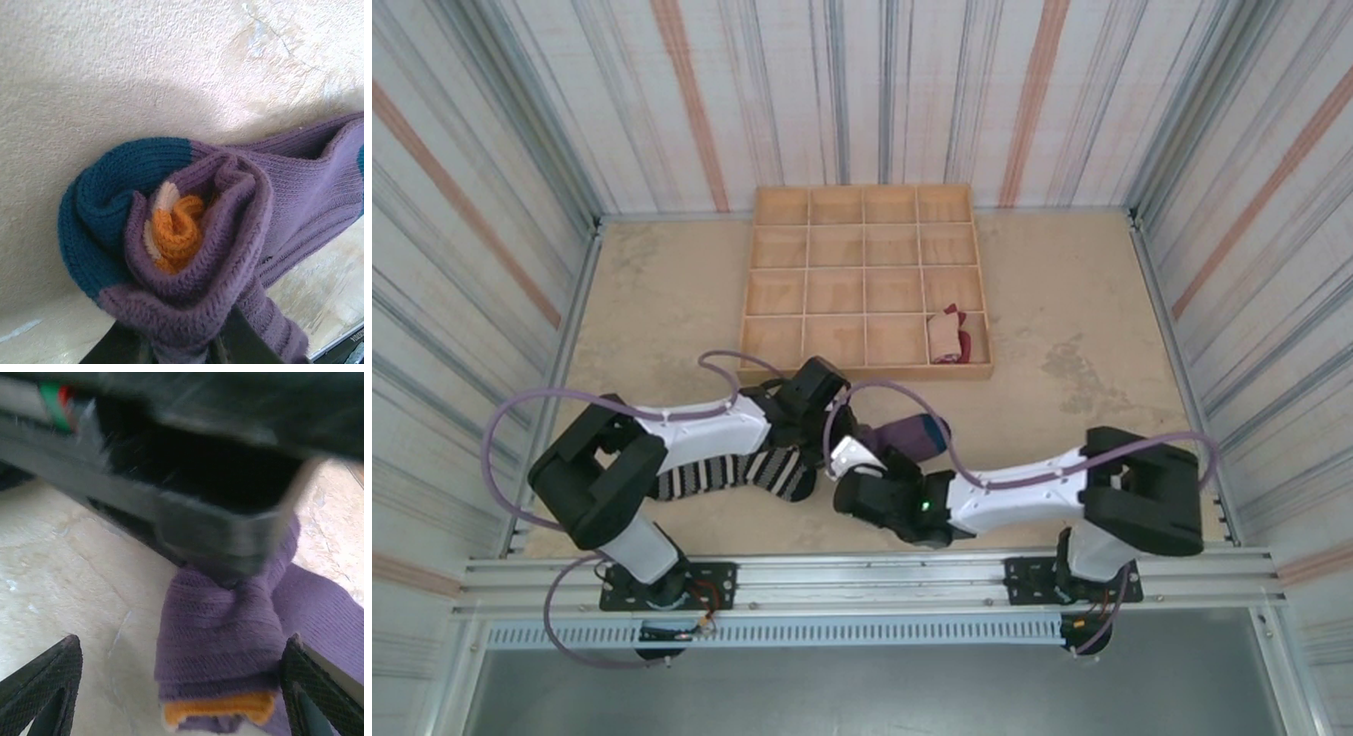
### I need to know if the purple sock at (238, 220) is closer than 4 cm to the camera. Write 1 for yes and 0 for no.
0

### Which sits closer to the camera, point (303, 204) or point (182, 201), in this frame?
point (182, 201)

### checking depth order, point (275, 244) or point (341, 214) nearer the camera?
point (275, 244)

